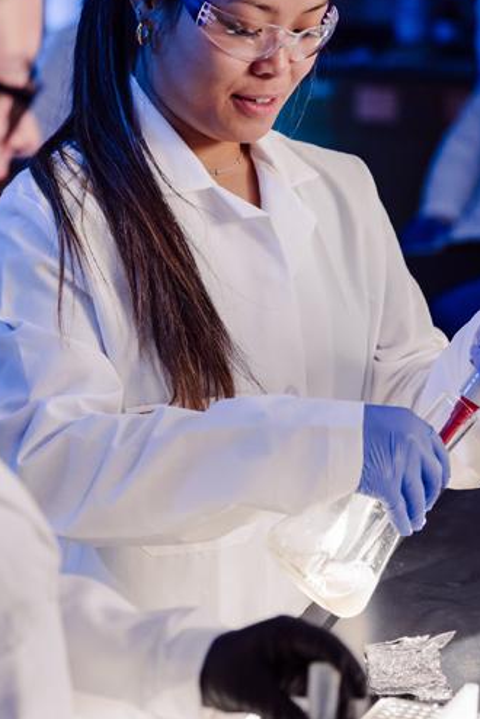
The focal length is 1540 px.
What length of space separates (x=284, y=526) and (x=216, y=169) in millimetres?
571

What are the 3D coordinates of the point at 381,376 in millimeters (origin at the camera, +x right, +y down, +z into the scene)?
(196, 24, 2138)

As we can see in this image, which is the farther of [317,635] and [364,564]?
[364,564]

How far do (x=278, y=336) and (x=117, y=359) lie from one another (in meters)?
0.24

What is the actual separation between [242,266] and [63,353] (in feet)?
1.08

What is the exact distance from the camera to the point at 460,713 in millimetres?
1327

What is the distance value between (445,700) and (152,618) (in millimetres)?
410

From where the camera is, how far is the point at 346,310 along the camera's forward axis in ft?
6.80

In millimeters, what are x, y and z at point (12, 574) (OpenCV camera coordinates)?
(-147, 139, 998)

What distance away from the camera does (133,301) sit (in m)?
1.86

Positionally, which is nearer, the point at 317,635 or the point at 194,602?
the point at 317,635

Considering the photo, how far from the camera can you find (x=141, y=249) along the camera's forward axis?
6.08ft

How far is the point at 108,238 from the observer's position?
1.86 metres

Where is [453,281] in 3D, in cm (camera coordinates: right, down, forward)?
(64, -24, 467)

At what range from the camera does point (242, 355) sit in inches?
76.9

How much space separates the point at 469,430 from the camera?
1946 mm

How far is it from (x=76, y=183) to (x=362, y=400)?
54cm

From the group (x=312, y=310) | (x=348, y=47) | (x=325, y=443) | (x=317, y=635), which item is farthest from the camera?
(x=348, y=47)

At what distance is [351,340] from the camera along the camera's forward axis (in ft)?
6.82

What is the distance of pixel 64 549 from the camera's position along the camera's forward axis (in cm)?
188

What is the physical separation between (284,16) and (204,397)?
460 millimetres

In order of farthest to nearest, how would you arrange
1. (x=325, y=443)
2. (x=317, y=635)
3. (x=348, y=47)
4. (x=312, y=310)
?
(x=348, y=47) → (x=312, y=310) → (x=325, y=443) → (x=317, y=635)
